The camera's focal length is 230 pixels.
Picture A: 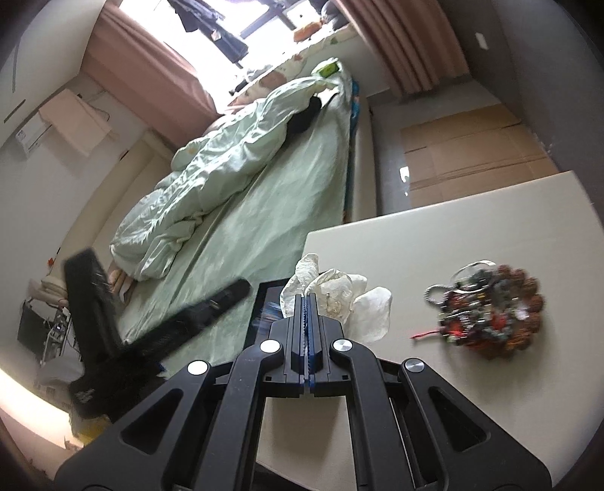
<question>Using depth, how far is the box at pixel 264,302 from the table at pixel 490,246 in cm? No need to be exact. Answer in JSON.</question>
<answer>{"result_cm": 28}</answer>
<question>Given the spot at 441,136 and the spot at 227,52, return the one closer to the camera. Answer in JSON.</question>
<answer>{"result": "spot at 441,136"}</answer>
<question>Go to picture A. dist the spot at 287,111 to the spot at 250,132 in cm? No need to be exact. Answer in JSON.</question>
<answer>{"result_cm": 20}</answer>
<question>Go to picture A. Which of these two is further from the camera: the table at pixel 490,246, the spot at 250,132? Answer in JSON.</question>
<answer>{"result": "spot at 250,132"}</answer>
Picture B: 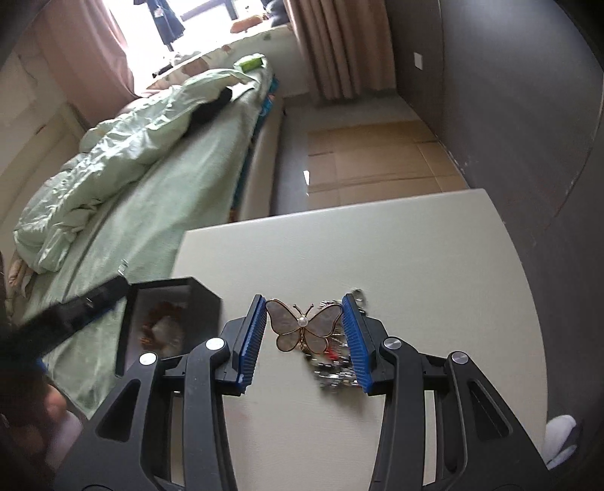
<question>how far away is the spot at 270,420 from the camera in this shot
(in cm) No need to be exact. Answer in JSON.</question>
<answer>{"result_cm": 16}</answer>
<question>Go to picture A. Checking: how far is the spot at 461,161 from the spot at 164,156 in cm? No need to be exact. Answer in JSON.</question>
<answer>{"result_cm": 259}</answer>
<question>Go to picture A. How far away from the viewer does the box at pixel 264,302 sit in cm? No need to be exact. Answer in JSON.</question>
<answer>{"result_cm": 29}</answer>
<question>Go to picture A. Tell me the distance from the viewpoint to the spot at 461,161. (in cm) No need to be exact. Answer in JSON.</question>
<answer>{"result_cm": 77}</answer>
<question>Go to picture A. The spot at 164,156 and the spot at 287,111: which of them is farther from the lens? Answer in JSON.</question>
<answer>{"result": "spot at 164,156"}</answer>
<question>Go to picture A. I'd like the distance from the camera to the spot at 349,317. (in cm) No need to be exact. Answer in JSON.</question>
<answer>{"result_cm": 15}</answer>
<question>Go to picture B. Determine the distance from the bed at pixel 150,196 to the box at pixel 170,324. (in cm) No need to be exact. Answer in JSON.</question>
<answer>{"result_cm": 36}</answer>
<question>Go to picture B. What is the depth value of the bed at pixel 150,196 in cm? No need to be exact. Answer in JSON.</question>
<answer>{"result_cm": 44}</answer>
